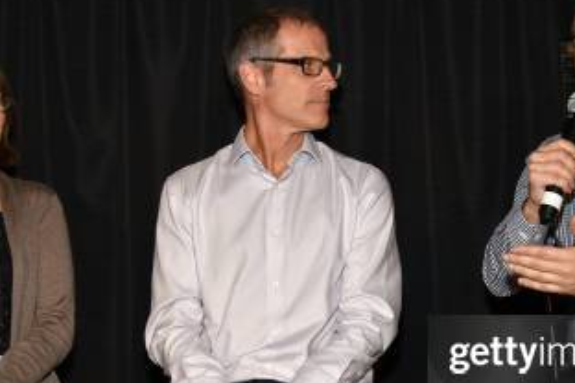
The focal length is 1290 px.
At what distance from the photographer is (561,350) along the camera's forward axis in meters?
3.17

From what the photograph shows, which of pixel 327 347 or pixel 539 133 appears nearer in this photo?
pixel 327 347

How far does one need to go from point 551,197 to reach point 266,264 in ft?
2.93

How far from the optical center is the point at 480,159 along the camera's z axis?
3664 mm

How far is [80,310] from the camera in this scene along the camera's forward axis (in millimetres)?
3628

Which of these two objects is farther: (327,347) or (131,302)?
(131,302)

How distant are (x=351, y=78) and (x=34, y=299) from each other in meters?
1.15

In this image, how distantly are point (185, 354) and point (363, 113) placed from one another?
3.47 ft

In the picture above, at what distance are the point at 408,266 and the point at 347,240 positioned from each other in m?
0.60

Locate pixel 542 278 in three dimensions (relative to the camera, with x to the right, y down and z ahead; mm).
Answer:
(495, 170, 2485)

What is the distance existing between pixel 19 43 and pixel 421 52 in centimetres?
113

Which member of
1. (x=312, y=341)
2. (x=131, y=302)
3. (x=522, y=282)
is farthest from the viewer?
(x=131, y=302)

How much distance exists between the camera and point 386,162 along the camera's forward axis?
3.66 metres

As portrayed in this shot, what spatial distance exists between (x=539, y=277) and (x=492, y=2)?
140 centimetres

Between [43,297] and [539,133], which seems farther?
[539,133]

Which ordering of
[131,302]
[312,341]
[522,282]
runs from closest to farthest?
[522,282] → [312,341] → [131,302]

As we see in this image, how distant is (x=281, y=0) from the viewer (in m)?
3.69

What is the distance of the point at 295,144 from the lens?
3.22 m

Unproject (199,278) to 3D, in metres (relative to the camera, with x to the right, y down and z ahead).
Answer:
(-0.21, 0.21, 3.09)

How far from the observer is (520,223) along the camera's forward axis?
9.03 ft

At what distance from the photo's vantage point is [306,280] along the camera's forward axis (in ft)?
10.0

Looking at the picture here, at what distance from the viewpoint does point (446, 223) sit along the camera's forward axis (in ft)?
12.0

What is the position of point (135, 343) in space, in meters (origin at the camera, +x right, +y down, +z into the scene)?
(-0.43, 0.43, 3.63)
